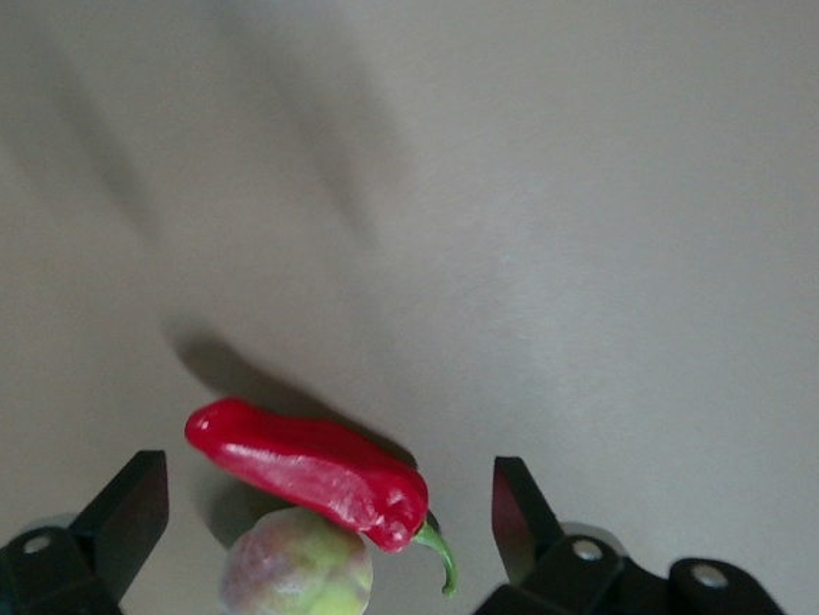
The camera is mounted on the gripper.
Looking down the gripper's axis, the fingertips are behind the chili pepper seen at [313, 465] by 8.0 cm.
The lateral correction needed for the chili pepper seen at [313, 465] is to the left.
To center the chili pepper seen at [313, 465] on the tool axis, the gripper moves 1.3 cm left and 2.8 cm down.
